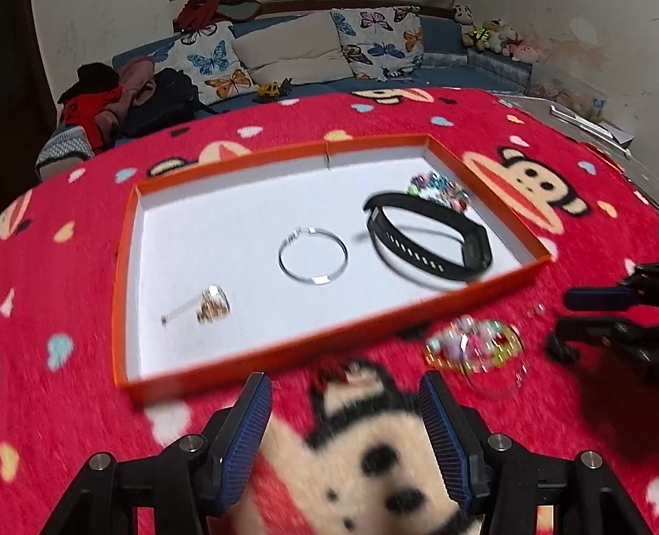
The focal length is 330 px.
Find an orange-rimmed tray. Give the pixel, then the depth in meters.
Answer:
(123, 267), 0.198 meters

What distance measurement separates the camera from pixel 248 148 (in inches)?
13.86

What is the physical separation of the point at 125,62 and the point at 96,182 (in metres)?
1.450

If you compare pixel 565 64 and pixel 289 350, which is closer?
pixel 289 350

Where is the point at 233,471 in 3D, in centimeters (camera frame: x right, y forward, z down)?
(-2.6, 7.2, 5.3)

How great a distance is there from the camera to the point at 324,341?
171 millimetres

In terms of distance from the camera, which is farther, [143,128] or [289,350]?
[143,128]

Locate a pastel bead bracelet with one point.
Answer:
(473,343)

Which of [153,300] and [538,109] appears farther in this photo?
[538,109]

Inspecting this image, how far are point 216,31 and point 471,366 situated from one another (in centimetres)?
181.1

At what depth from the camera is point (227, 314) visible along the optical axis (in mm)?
204

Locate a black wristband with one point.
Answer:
(427, 241)

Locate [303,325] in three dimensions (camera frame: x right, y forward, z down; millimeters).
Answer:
(-16, 200, 35)

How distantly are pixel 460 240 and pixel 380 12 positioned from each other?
1.953 m

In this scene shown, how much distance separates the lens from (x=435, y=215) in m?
0.247

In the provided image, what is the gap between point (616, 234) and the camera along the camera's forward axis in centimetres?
27.0

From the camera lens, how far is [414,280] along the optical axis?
22.6cm

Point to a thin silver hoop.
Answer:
[312,257]

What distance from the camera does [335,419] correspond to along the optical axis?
0.530 feet

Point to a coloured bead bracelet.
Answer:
(440,187)

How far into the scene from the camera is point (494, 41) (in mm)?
1619

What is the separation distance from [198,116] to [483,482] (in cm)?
149.0
